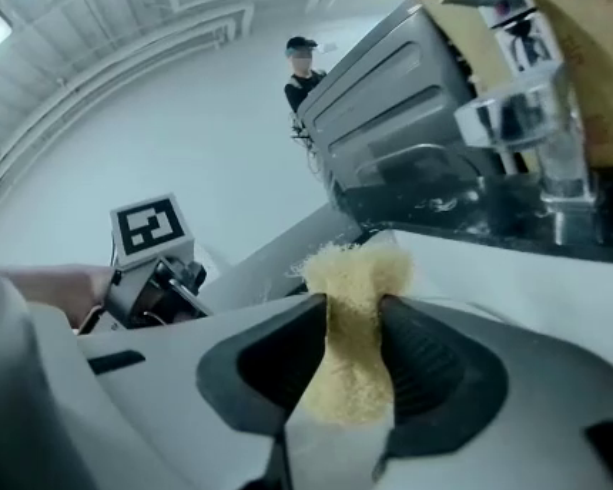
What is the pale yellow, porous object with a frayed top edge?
A sponge
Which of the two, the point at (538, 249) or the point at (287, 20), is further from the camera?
The point at (287, 20)
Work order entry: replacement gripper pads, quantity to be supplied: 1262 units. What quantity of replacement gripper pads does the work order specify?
The work order specifies 1262 units.
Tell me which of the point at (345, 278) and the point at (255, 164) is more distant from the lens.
The point at (255, 164)
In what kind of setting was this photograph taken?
An indoor room with white walls
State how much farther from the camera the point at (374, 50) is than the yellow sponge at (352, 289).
185 millimetres
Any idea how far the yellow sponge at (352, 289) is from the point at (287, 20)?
2931 millimetres
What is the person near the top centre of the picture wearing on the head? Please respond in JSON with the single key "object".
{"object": "dark cap"}
